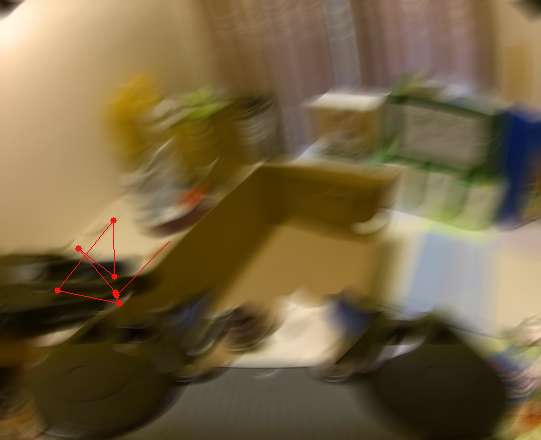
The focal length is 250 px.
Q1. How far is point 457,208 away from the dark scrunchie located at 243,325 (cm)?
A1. 42.0 centimetres

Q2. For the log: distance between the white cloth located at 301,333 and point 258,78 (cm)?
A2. 167.1 centimetres

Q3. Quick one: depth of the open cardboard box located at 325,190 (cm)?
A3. 38.0 centimetres

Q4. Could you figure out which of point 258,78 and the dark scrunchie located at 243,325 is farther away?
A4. Point 258,78

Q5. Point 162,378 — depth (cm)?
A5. 5.1 centimetres

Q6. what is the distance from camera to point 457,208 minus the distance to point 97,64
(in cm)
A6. -62.5 centimetres

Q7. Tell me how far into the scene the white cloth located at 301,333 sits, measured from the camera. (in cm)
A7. 26.9 centimetres

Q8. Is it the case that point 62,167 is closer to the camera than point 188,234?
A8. No

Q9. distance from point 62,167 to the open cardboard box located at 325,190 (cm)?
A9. 149.8 centimetres

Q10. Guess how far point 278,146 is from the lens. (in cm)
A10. 168.7 centimetres

